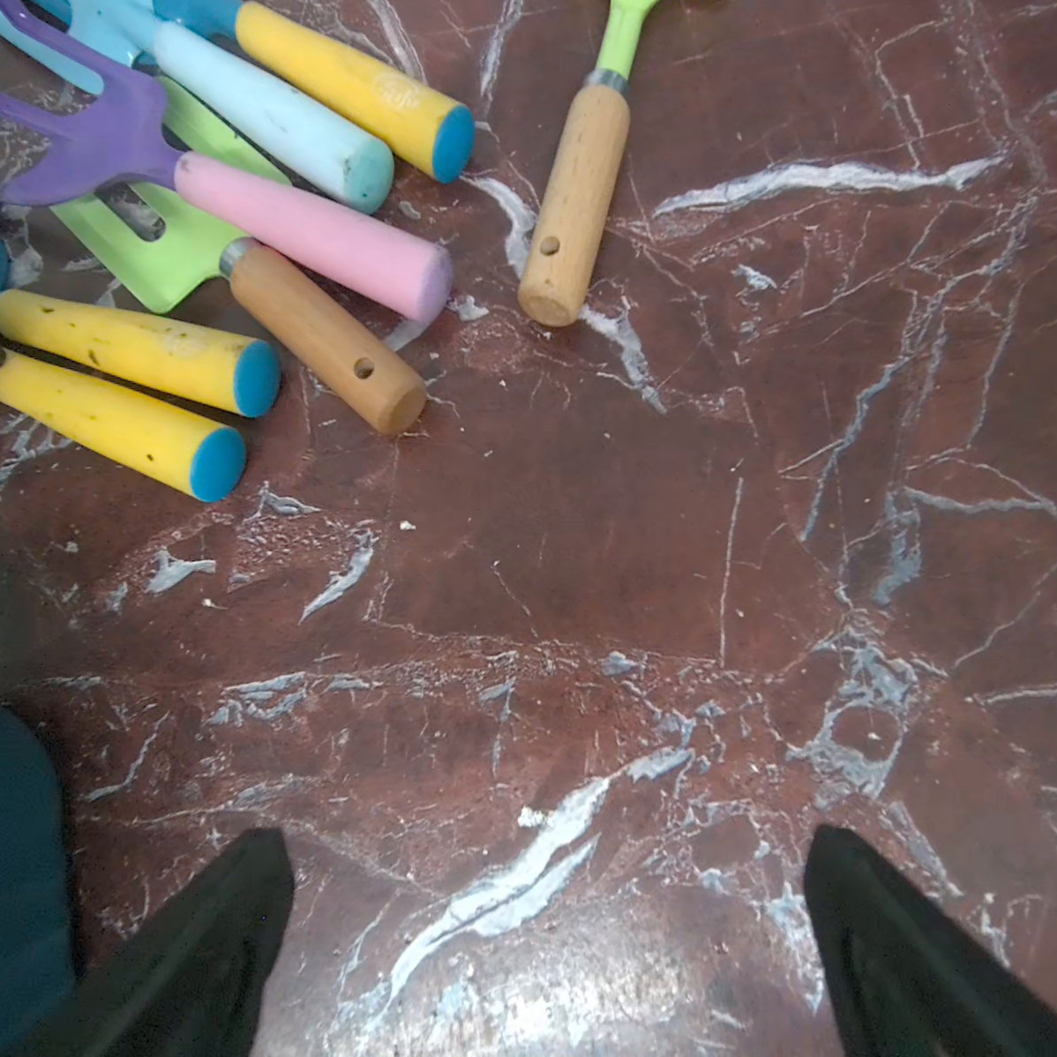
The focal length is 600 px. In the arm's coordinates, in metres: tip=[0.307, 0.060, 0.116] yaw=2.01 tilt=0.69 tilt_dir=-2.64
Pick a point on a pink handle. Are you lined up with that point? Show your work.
Pink handle: pixel (312, 234)
Going straight down, the gripper lands at: (562, 760)
Gap right in the image ≈ -0.087 m
Gap up in the image ≈ 0.165 m
Image right, in the arm's axes = (cos(yaw), sin(yaw)) = (cos(2.01), sin(2.01)) = (-0.425, 0.905)
Image up, in the arm's axes = (-sin(yaw), cos(yaw)) = (-0.905, -0.425)
Move = gap right × image right + gap up × image up = -0.087 × (-0.425, 0.905) + 0.165 × (-0.905, -0.425) = (-0.112, -0.149) m
Target = tip + move = (0.307, 0.060) + (-0.112, -0.149) = (0.195, -0.089) m
Distance to move = √((-0.112)² + (-0.149)²) = 0.186 m
Lined up (within 0.02 m)? 0.186 ≥ 0.02, so no
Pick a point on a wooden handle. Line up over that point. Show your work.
Wooden handle: pixel (330, 340)
Going straight down, the gripper lands at: (562, 760)
Gap right in the image ≈ -0.078 m
Gap up in the image ≈ 0.127 m
Image right, in the arm's axes = (cos(yaw), sin(yaw)) = (cos(2.01), sin(2.01)) = (-0.425, 0.905)
Image up, in the arm's axes = (-sin(yaw), cos(yaw)) = (-0.905, -0.425)
Move = gap right × image right + gap up × image up = -0.078 × (-0.425, 0.905) + 0.127 × (-0.905, -0.425) = (-0.082, -0.125) m
Target = tip + move = (0.307, 0.060) + (-0.082, -0.125) = (0.225, -0.065) m
Distance to move = √((-0.082)² + (-0.125)²) = 0.149 m
Lined up before the move (within 0.02 m)? 0.149 ≥ 0.02, so no
